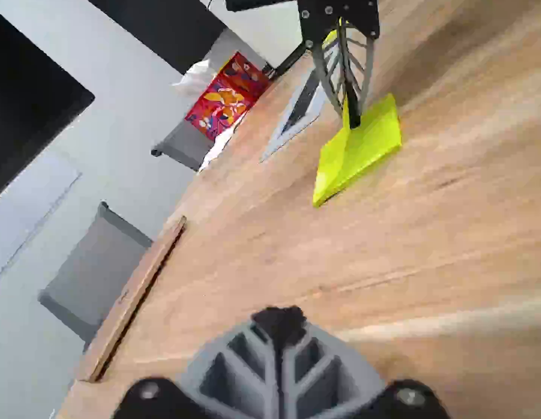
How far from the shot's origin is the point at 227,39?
138.0cm

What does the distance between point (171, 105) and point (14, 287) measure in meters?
1.57

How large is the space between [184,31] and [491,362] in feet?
4.88

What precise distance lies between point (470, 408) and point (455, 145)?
13.0 cm

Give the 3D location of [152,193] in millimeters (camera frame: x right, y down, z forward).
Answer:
(-819, -113, 2517)

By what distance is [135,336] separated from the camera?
0.46 m

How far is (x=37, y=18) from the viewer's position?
87.24 inches

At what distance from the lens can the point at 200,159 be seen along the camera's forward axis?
1125mm

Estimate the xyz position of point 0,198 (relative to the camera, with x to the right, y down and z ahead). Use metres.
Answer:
(-1.712, -0.077, 2.157)

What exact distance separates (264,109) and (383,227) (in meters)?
0.62

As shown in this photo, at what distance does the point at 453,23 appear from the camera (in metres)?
0.27

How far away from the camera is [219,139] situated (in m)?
1.04

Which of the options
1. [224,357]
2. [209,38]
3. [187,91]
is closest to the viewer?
[224,357]

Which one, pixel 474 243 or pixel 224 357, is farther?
pixel 474 243

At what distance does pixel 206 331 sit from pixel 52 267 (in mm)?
2309

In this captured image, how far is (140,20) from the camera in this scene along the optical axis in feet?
4.45

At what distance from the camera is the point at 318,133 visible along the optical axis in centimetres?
36.7

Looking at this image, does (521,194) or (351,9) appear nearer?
(521,194)

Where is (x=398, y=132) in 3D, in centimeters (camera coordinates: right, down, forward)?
(8.3, -5.0, 23.1)

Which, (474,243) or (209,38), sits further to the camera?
(209,38)

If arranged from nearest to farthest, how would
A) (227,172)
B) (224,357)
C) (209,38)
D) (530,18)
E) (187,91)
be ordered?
(224,357), (530,18), (227,172), (187,91), (209,38)

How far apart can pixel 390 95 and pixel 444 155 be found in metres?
0.11

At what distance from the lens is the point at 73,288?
127.5 centimetres
